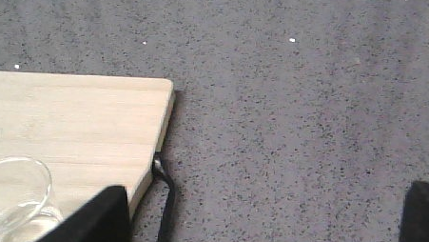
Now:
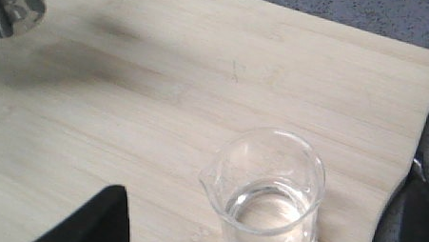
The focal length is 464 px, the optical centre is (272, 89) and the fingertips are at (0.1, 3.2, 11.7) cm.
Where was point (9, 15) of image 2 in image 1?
out of view
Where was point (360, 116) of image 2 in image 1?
[108, 139]
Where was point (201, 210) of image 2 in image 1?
out of view
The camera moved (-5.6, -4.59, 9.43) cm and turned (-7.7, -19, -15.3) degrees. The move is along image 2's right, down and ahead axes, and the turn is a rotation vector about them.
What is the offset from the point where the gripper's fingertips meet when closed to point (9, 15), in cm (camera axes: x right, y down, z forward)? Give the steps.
In image 1: out of view, so can't triangulate
Depth by eye ≈ 26.3 cm
Right of the camera = (x − centre x) × depth / focal length = (9 − 272) × 26.3 / 464 = -14.9 cm
Down from the camera = (y − centre y) × depth / focal length = (15 − 89) × 26.3 / 464 = -4.2 cm
From the fingertips = (right, down, depth) − fingertips = (-14.9, -4.2, 26.3) − (0.1, 3.2, 11.7) = (-15.0, -7.4, 14.6) cm
Between the fingers? no
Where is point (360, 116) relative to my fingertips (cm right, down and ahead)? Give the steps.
In image 1: (108, 139)
Lens distortion: small
Corrected for the turn = (108, 139) rotated by (7.7, 19, 15.3) degrees = (268, 53)
Disparity in x = 268 − 360 = -92 px
Pixels from centre = 268 − 272 = -4 px
Depth = (focal length × move right − pixels from centre × move ahead) / disparity = (464 × (-5.6) − (-4) × 9.43) / (-92) = (-2598.4 − (-37.72)) / (-92) = -2560.68 / (-92) = 27.8 cm
Right of the camera = (x − centre x) × depth / focal length = (360 − 272) × 27.8 / 464 = 5.3 cm
Down from the camera = (y − centre y) × depth / focal length = (116 − 89) × 27.8 / 464 = 1.6 cm
From the fingertips = (right, down, depth) − fingertips = (5.3, 1.6, 27.8) − (0.1, 3.2, 11.7) = (5.2, -1.6, 16.1) cm
Between the fingers? no
